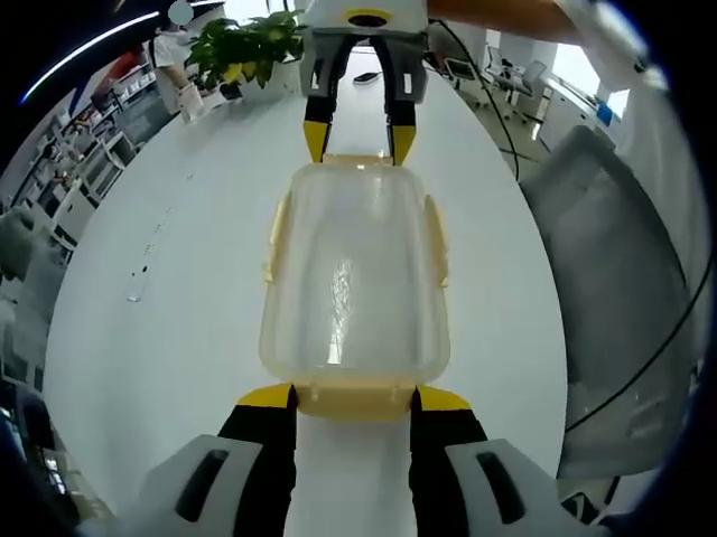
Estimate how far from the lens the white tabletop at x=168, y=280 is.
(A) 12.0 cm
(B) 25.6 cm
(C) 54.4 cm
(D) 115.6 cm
B
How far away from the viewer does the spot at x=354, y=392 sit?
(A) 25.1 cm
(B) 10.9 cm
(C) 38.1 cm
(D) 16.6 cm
B
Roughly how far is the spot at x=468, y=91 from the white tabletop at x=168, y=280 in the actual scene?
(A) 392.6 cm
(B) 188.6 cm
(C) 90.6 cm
A
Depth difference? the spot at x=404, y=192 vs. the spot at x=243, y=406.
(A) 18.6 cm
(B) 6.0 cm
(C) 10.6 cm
C
